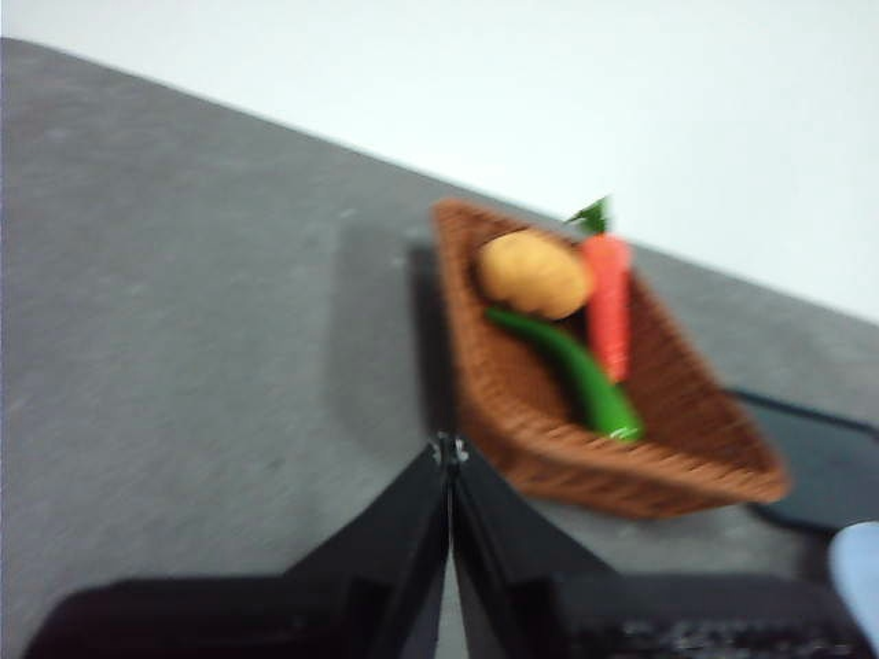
Q1. If you read the image row by row starting at the top edge, which of the yellow potato or the pepper at (606, 411) comes up first?
A1. the yellow potato

Q2. Turned upside down by a half turn, would the image show the orange carrot in its left half?
A2. yes

